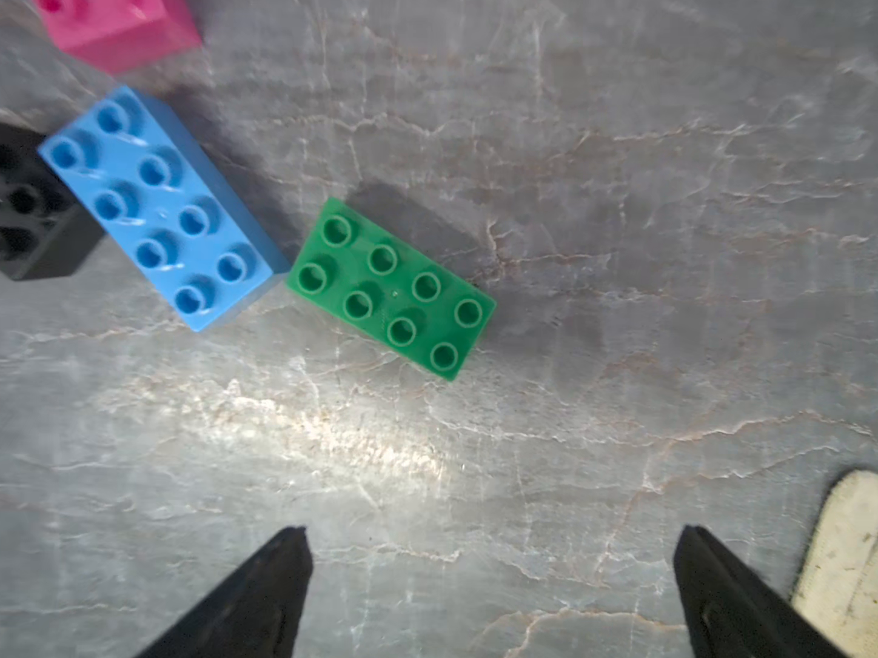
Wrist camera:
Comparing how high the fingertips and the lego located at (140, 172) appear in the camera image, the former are lower.
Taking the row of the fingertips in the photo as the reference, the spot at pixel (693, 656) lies below it.
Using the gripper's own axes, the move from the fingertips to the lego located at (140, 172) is 4.1 inches left, 2.8 inches up and 2.4 inches forward.
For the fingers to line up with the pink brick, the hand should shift 4.2 inches left.
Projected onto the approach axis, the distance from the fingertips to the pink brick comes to 3.0 inches.
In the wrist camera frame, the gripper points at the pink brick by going up.
